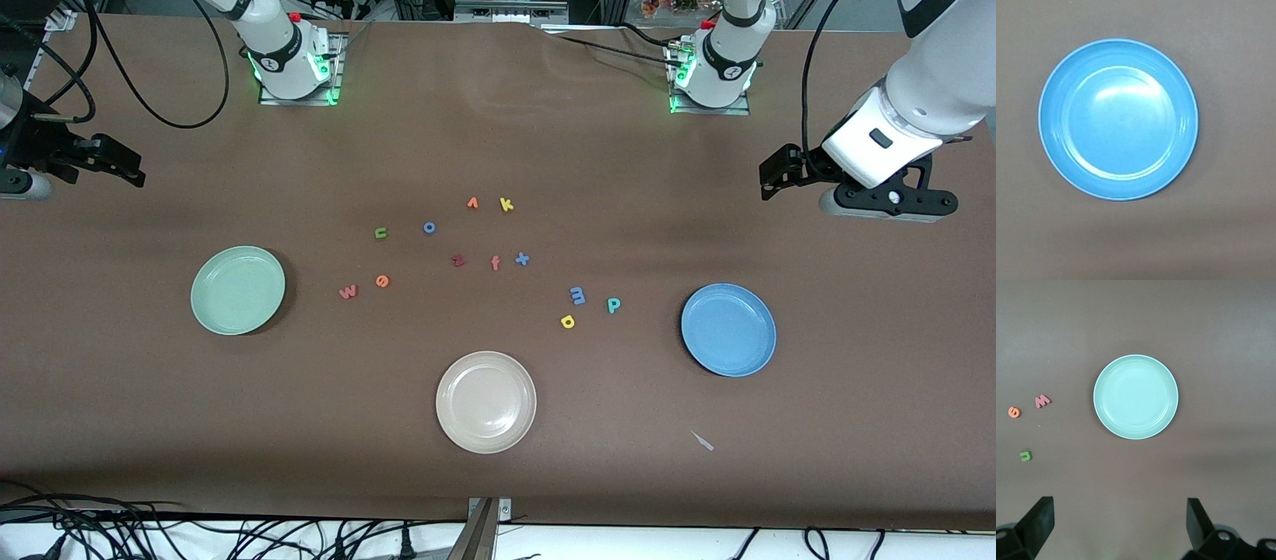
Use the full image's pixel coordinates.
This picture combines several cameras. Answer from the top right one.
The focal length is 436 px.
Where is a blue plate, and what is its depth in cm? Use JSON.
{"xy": [1119, 117], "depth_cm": 55.5}
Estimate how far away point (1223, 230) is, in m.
0.583
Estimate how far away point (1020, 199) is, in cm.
57.4
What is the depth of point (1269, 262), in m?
0.590
